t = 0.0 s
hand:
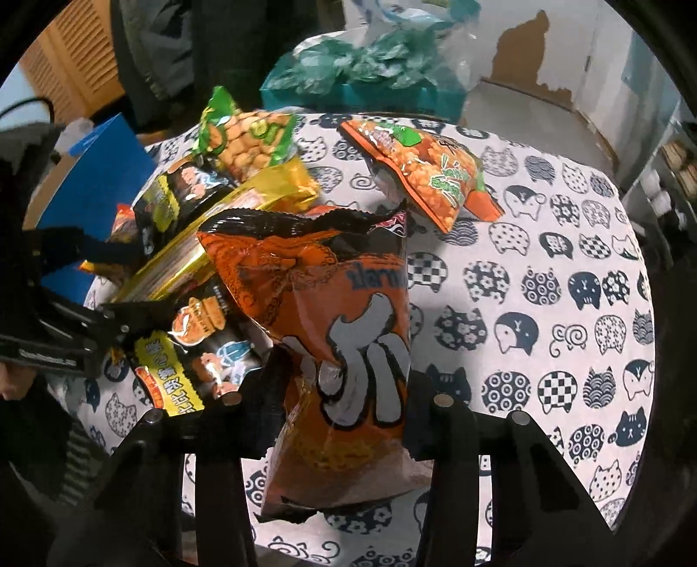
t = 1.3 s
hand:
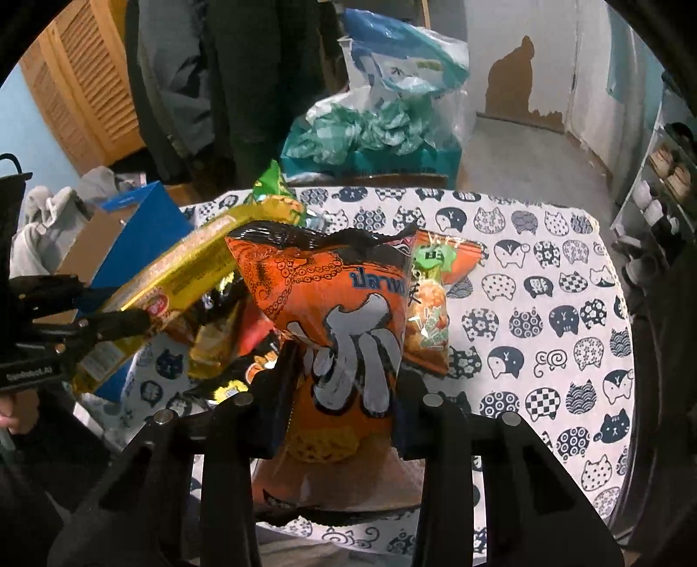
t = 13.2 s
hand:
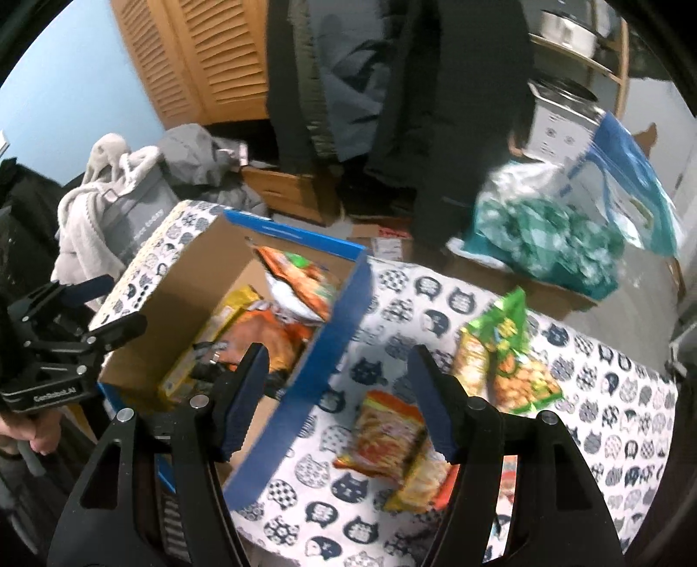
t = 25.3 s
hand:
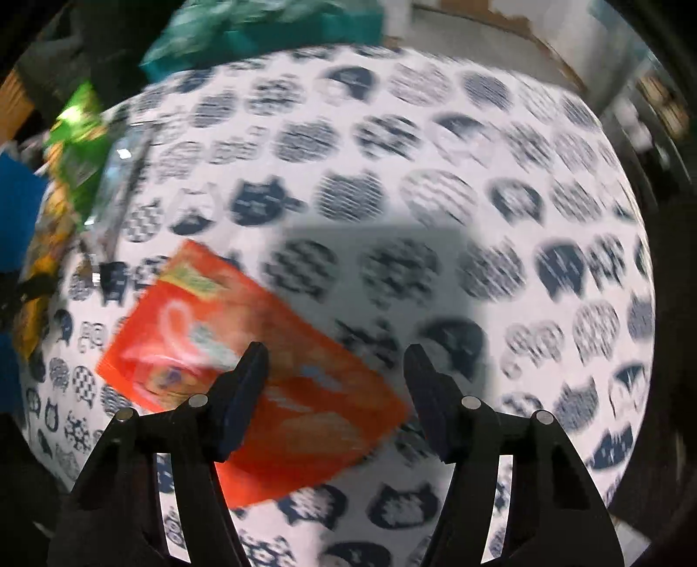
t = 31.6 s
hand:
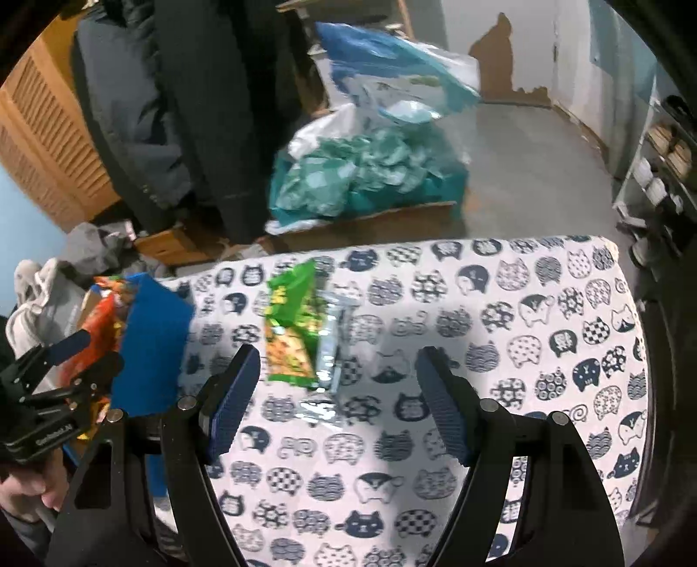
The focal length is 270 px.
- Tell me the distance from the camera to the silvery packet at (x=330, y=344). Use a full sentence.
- The z-distance from the camera to the silvery packet at (x=330, y=344) is 0.279 meters.
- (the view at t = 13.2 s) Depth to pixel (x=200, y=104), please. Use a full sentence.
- Relative to the camera, pixel (x=200, y=104) sits at a depth of 0.673 meters.
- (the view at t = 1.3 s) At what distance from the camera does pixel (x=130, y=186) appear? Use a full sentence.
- The distance between the lens and pixel (x=130, y=186) is 0.781 meters.
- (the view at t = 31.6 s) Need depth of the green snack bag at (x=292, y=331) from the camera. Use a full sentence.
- From the lens, the green snack bag at (x=292, y=331) is about 0.266 meters away.
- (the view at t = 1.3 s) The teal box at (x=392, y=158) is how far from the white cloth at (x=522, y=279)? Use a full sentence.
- The distance from the white cloth at (x=522, y=279) to the teal box at (x=392, y=158) is 0.310 meters.
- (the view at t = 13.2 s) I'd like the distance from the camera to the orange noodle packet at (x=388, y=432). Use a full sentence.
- The orange noodle packet at (x=388, y=432) lies at roughly 0.227 meters from the camera.
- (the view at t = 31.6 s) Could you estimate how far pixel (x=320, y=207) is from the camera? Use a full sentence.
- From the lens, pixel (x=320, y=207) is about 0.373 meters away.
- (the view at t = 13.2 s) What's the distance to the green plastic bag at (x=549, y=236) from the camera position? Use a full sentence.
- The green plastic bag at (x=549, y=236) lies at roughly 0.312 meters from the camera.
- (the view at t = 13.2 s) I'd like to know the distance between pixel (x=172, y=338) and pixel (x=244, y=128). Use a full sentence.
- The straight-line distance between pixel (x=172, y=338) and pixel (x=244, y=128) is 0.854 meters.
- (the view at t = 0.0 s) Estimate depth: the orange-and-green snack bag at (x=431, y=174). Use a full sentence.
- The camera sees the orange-and-green snack bag at (x=431, y=174) at a depth of 0.148 meters.
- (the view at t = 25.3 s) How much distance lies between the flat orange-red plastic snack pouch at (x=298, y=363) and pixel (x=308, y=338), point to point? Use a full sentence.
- Measured point to point, the flat orange-red plastic snack pouch at (x=298, y=363) and pixel (x=308, y=338) are 0.013 meters apart.
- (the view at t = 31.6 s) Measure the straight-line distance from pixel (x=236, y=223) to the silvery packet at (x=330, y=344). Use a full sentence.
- The distance separating pixel (x=236, y=223) and the silvery packet at (x=330, y=344) is roughly 0.303 meters.
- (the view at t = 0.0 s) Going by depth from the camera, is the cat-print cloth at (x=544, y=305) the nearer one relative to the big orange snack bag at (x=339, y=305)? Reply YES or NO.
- NO
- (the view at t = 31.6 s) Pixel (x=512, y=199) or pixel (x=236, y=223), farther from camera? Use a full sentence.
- Measured from the camera, the farther of pixel (x=512, y=199) and pixel (x=236, y=223) is pixel (x=512, y=199).
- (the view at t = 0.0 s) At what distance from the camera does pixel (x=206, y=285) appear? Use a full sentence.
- The distance between the lens and pixel (x=206, y=285) is 0.169 meters.
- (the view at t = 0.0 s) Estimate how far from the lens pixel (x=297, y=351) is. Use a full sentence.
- The estimated depth of pixel (x=297, y=351) from the camera is 0.091 meters.
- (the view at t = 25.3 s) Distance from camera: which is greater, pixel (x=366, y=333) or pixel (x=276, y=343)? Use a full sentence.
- Of pixel (x=366, y=333) and pixel (x=276, y=343), the one with the larger depth is pixel (x=366, y=333).
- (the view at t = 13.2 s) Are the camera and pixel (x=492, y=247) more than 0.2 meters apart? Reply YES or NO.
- YES
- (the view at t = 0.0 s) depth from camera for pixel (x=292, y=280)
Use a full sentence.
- The camera is separated from pixel (x=292, y=280) by 0.091 meters.
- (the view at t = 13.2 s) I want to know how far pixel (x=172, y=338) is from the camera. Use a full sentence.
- The distance between the lens and pixel (x=172, y=338) is 0.330 meters.
